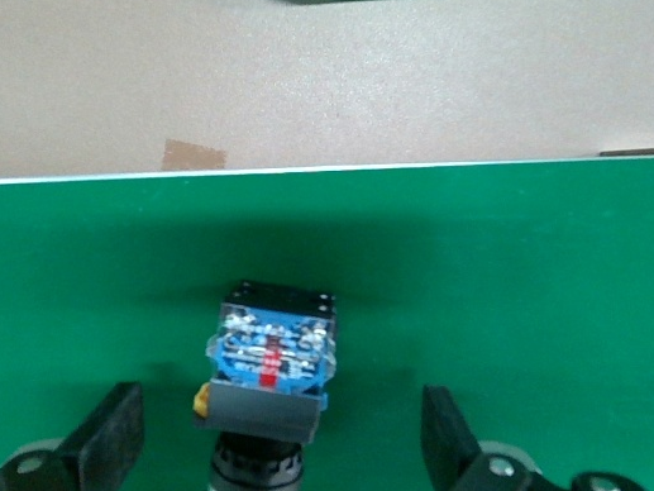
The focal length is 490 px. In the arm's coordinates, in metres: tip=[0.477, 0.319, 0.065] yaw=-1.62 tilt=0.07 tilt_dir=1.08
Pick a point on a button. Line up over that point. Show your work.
Button: pixel (270, 372)
Spot straight below the gripper: (287, 399)
Offset right in the image ≈ -0.001 m
Offset up in the image ≈ 0.021 m
Image right, in the arm's axes = (cos(yaw), sin(yaw)) = (cos(-1.62), sin(-1.62)) = (-0.049, -0.999)
Image up, in the arm's axes = (-sin(yaw), cos(yaw)) = (0.999, -0.049)
Move = offset right * image right + offset up * image up = -0.001 * (-0.049, -0.999) + 0.021 * (0.999, -0.049) = (0.021, 0.000) m
New position = tip + move = (0.477, 0.319) + (0.021, 0.000) = (0.498, 0.319) m
Length of the move = sqrt(0.021^2 + 0.000^2) = 0.021 m
Lined up to begin with (within 0.02 m)? 0.021 >= 0.02, so no
